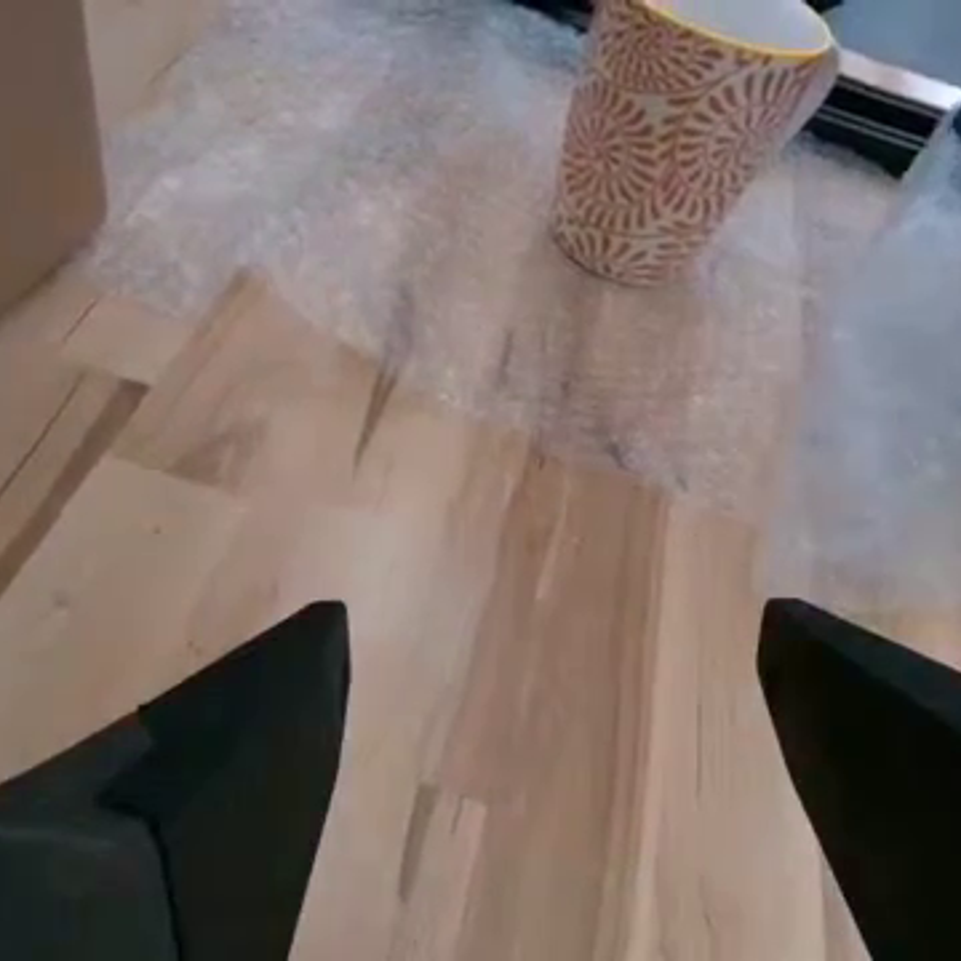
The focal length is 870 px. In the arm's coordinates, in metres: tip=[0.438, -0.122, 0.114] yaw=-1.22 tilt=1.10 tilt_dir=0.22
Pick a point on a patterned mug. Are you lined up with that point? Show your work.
Patterned mug: at (708, 76)
Where the gripper would land, going straight down: (407, 915)
Offset right in the picture: about 0.072 m
Offset up in the picture: about 0.248 m
Picture right, in the arm's axes = (cos(yaw), sin(yaw)) = (cos(-1.22), sin(-1.22)) = (0.344, -0.939)
Picture up, in the arm's axes = (-sin(yaw), cos(yaw)) = (0.939, 0.344)
Move = offset right * picture right + offset up * picture up = 0.072 * (0.344, -0.939) + 0.248 * (0.939, 0.344) = (0.258, 0.018) m
Target = tip + move = (0.438, -0.122) + (0.258, 0.018) = (0.696, -0.104) m
Distance to move = sqrt(0.258^2 + 0.018^2) = 0.259 m
Lined up (within 0.02 m)? 0.259 >= 0.02, so no
